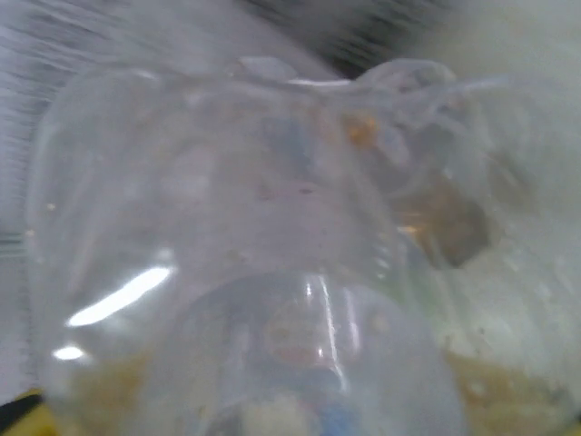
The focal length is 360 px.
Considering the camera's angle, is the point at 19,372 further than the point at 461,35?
Yes

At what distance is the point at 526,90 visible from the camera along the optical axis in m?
0.308

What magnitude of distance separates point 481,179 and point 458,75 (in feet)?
0.355

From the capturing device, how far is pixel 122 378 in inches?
2.83

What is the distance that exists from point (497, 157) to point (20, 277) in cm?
83.7

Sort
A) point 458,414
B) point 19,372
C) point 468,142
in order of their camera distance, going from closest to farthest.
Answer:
1. point 458,414
2. point 468,142
3. point 19,372

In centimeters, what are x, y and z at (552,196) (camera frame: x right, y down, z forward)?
(21.7, -2.1, 29.3)

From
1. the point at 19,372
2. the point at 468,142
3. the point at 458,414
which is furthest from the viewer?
the point at 19,372

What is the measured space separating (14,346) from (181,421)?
0.795 m

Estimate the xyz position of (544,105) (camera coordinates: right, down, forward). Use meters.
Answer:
(0.214, -0.098, 0.298)

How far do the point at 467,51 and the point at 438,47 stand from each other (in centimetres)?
3.4

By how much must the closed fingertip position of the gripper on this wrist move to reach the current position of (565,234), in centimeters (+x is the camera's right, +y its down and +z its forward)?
(22.2, -2.5, 19.3)

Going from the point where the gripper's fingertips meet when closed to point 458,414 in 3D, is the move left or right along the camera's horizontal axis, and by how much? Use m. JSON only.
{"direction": "right", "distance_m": 0.027}

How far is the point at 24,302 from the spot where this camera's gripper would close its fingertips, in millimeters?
807

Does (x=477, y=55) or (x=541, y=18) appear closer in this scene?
(x=541, y=18)

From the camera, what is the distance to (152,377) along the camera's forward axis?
0.071 m

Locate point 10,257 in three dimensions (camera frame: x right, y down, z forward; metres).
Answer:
(-0.557, 0.071, 0.702)

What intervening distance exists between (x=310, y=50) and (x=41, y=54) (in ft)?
0.829

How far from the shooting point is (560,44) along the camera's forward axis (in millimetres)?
288

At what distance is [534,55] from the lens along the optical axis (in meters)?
0.304

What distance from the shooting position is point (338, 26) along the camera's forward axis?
0.346 meters

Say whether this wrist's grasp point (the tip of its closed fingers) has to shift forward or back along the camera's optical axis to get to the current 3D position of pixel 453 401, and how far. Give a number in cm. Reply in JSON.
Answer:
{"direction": "back", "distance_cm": 3.0}

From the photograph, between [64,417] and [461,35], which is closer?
[64,417]

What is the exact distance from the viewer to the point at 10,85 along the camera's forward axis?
0.347 metres

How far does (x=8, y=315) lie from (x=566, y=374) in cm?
85.6

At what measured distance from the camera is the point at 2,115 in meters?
0.385

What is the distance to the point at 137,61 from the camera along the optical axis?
1.085 ft
